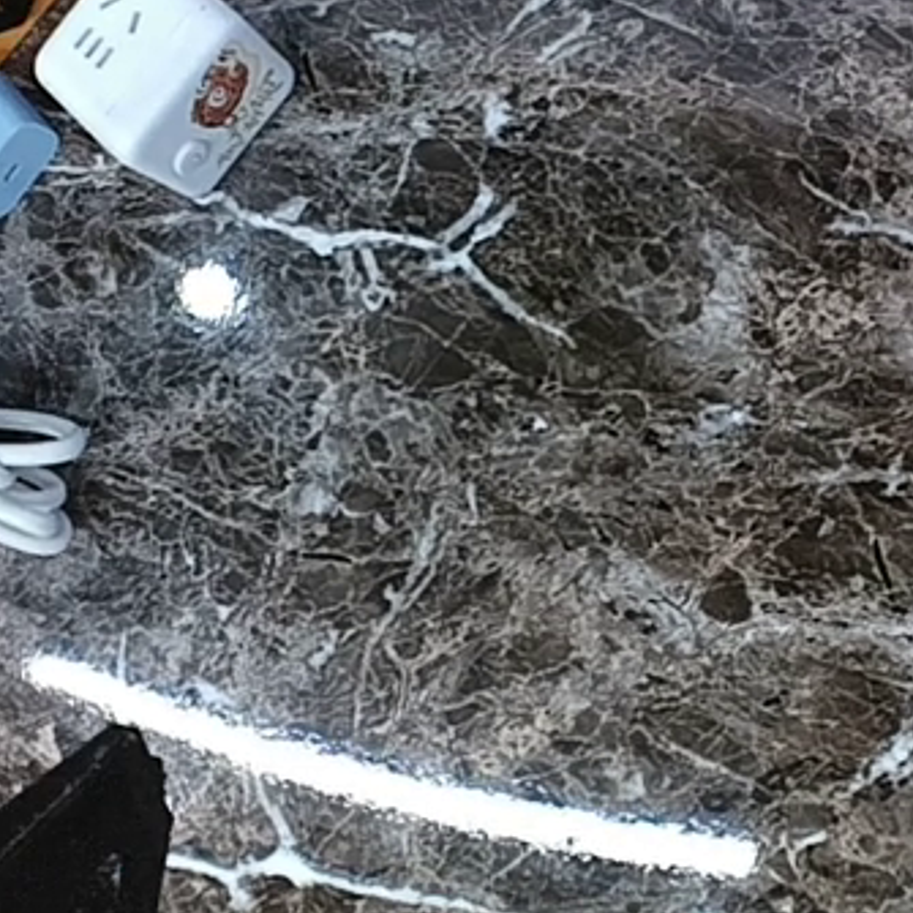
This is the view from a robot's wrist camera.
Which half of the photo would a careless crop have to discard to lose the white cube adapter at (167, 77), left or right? Left.
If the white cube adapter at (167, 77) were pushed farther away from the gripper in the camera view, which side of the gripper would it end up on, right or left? Left.
